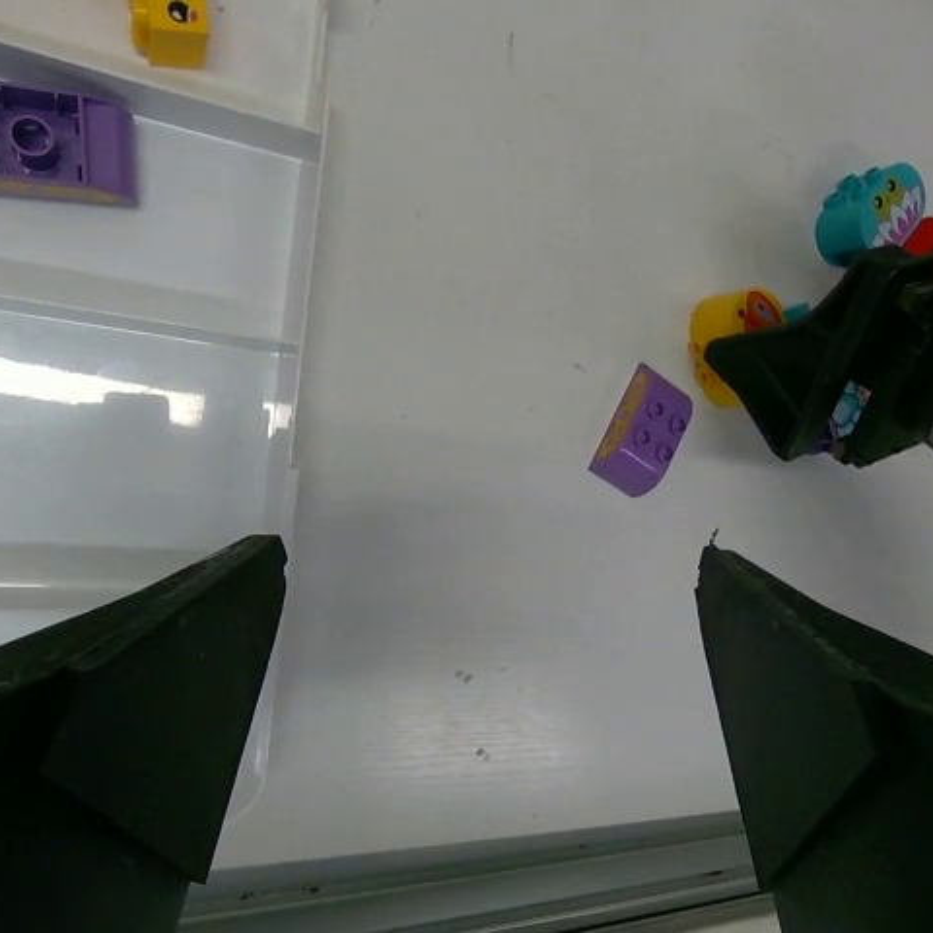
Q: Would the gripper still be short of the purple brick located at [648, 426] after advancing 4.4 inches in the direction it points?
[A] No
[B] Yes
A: [B] Yes
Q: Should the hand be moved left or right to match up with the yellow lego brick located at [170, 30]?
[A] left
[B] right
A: [A] left
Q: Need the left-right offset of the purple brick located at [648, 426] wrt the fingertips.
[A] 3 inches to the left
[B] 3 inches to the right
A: [B] 3 inches to the right
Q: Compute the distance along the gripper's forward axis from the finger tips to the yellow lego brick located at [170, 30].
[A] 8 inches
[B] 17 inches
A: [A] 8 inches
